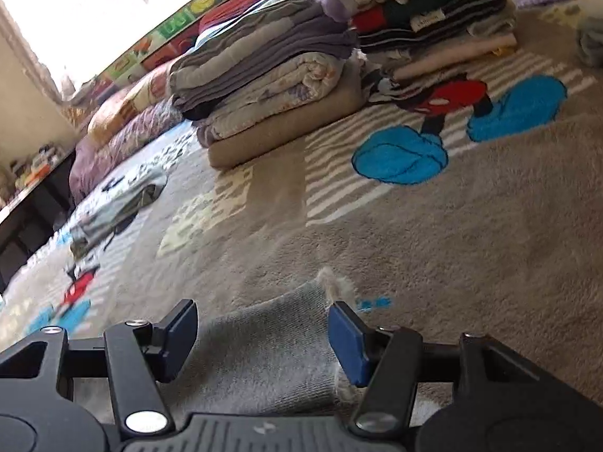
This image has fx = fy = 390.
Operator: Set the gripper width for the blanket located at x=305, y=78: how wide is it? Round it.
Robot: My estimate is 2 in.
